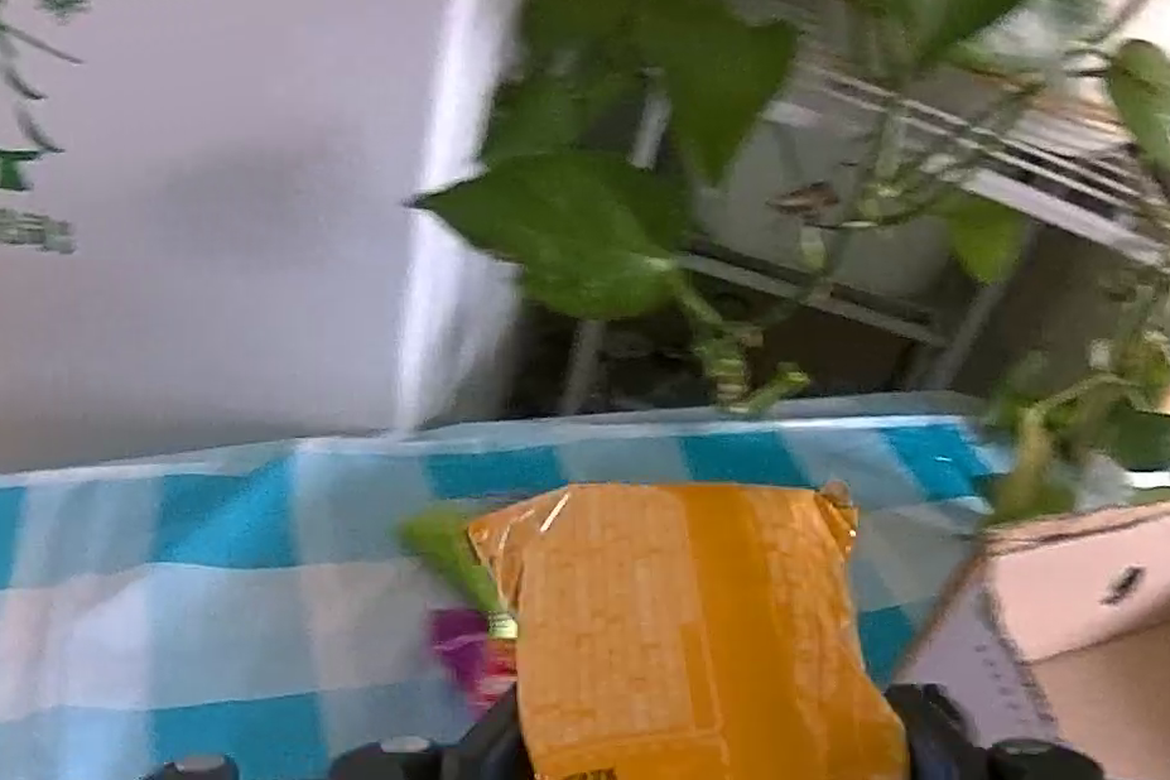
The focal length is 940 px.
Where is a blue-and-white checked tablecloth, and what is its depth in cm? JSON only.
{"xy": [75, 643], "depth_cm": 24.7}
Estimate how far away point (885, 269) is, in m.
0.627
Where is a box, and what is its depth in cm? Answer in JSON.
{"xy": [1147, 630], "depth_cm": 37.7}
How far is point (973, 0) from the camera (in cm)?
20.3
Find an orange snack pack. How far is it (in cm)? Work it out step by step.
Position in the image: (706, 668)
Opposite edges: (532, 761), (889, 707)
Apparent span = √((889 − 532)² + (761 − 707)²) = 361 px
Real span ≈ 4.9 cm
Distance = focal length × real span ÷ apparent span = 940 × 4.9 ÷ 361 = 12.8 cm
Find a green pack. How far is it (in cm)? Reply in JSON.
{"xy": [441, 535], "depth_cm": 31.7}
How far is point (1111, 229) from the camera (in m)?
0.324
